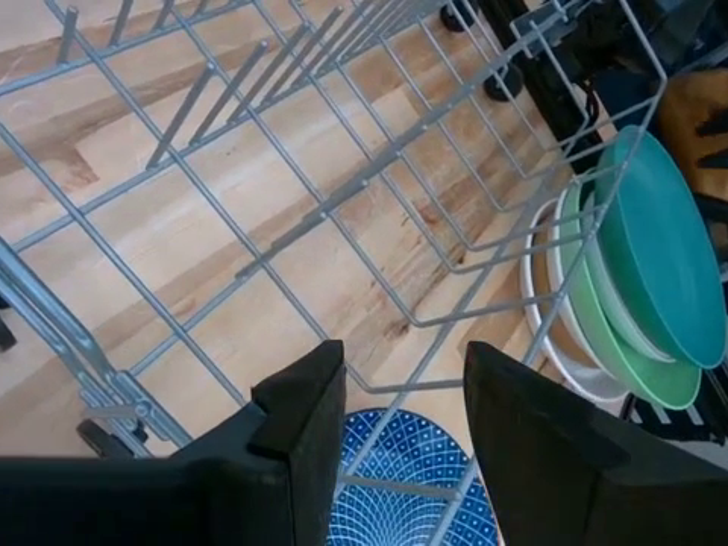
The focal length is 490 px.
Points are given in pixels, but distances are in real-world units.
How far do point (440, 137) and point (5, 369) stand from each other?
1.400ft

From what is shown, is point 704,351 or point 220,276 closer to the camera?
point 220,276

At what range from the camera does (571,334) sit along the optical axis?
0.542m

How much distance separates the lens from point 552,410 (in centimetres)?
7.3

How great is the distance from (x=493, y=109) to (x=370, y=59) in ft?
0.625

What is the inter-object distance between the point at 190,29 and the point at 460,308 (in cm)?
31.7

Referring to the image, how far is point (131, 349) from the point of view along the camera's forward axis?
0.910ft

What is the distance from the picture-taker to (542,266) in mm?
544

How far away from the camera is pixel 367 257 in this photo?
403 mm

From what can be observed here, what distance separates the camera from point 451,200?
0.500 metres

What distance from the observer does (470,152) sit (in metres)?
0.545

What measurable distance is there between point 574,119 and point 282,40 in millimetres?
461

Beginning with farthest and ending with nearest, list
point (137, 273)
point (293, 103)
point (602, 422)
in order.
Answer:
1. point (293, 103)
2. point (137, 273)
3. point (602, 422)

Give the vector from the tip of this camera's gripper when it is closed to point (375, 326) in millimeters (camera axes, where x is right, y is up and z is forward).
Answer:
(3, -23, 286)

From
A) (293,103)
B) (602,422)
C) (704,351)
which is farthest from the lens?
(704,351)

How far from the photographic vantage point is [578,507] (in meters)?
0.062

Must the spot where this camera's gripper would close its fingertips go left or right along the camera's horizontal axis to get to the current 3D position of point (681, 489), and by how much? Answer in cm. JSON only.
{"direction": "right", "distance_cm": 2.4}

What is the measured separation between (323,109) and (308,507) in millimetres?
393

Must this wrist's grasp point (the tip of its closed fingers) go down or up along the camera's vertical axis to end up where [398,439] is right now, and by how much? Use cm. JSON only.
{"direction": "down", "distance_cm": 10.8}

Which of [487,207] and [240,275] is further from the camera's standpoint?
[487,207]

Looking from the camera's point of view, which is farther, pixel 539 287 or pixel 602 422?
pixel 539 287

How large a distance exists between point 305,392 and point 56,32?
0.333 m

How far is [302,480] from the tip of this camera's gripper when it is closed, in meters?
0.044

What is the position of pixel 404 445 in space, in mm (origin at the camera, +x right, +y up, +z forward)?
(31, -134, 382)

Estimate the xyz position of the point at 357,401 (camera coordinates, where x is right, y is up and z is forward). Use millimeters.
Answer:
(-5, -96, 367)

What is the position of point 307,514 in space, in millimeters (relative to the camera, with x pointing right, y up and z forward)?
(-9, -37, 73)

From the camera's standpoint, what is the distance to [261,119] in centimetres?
38.0
